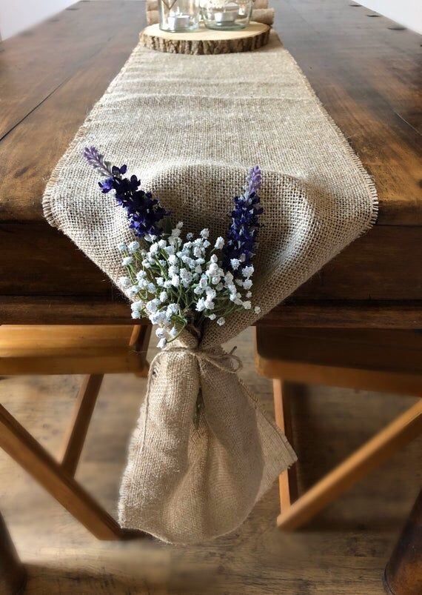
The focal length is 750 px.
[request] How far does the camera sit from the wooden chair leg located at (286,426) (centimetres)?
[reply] 138.1 centimetres
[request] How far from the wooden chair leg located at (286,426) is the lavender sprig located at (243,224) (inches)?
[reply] 29.3 inches
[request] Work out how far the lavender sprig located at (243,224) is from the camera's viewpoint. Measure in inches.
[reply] 28.0 inches
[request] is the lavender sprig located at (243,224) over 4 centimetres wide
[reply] nope
